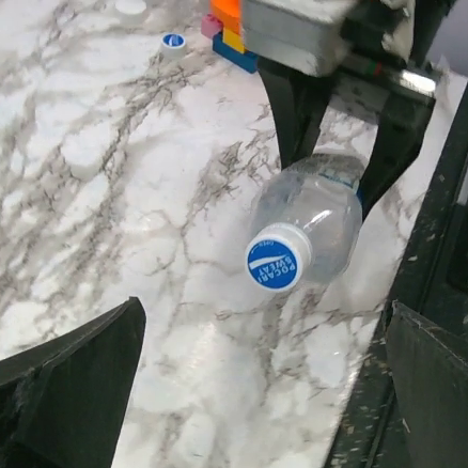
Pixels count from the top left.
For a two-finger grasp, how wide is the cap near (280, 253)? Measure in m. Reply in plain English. The breadth of the cap near (280, 253) is about 0.034 m.
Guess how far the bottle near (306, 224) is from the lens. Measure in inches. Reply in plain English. Looking through the camera, the bottle near (306, 224) is about 8.6 in away.
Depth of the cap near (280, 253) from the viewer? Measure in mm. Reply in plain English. Along the camera's viewing axis, the cap near (280, 253) is 193 mm out.
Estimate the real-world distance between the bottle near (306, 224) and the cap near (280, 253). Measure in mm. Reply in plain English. distance from the bottle near (306, 224) to the cap near (280, 253) is roughly 32 mm
